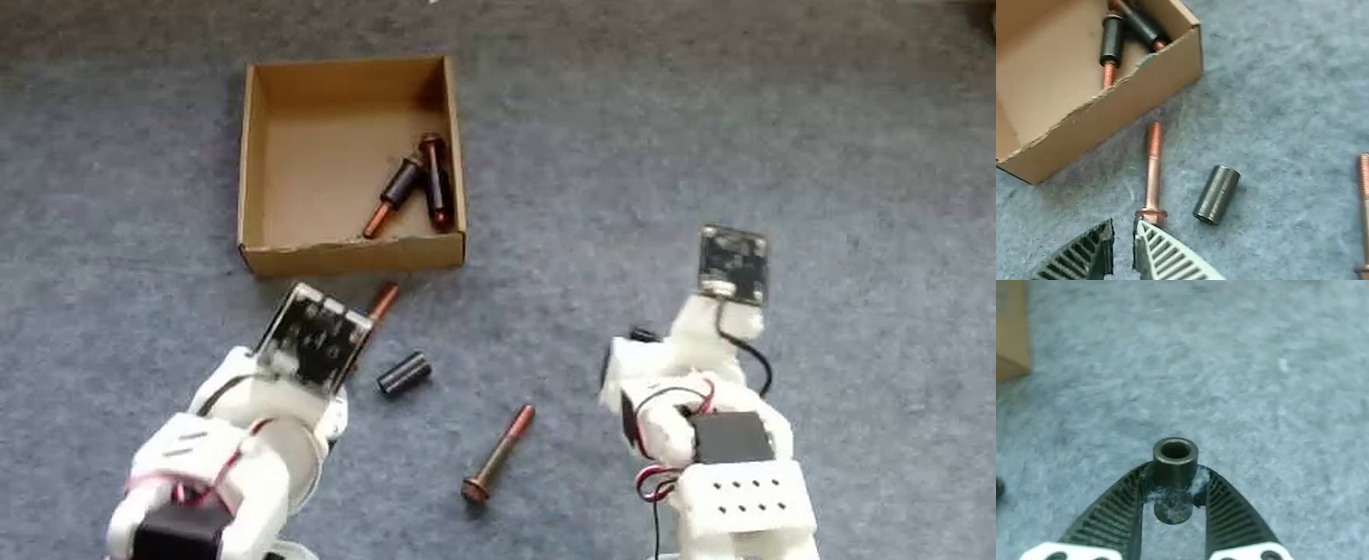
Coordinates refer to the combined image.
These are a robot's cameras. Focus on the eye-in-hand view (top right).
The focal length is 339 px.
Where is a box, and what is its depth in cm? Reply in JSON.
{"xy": [1074, 93], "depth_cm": 26.7}
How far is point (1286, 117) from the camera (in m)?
0.216
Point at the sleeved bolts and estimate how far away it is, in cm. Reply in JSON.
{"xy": [1112, 41], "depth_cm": 25.3}
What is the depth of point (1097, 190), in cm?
23.6
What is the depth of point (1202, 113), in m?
0.233
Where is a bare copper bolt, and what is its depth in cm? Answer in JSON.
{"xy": [1154, 168], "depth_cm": 22.0}
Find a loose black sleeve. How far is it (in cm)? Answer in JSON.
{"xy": [1216, 193], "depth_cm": 19.8}
